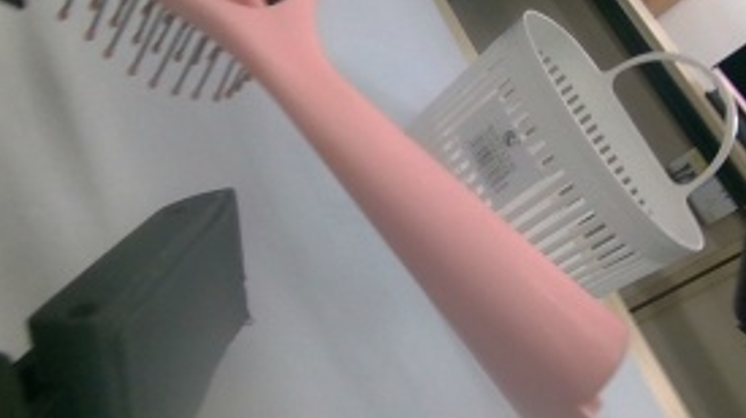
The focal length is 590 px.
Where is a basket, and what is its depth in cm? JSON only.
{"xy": [530, 131], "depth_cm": 28.2}
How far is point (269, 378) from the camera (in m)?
0.196
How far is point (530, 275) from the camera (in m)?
0.117
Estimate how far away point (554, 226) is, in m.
0.281
